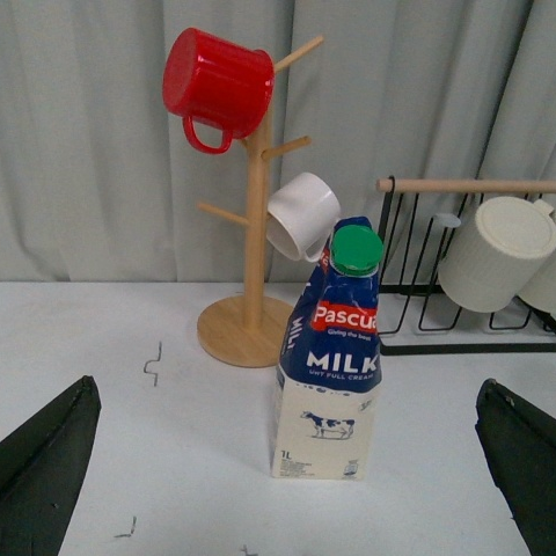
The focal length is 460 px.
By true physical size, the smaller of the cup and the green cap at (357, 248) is the green cap.
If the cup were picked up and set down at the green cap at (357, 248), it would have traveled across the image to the right.
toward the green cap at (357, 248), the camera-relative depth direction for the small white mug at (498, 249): closer
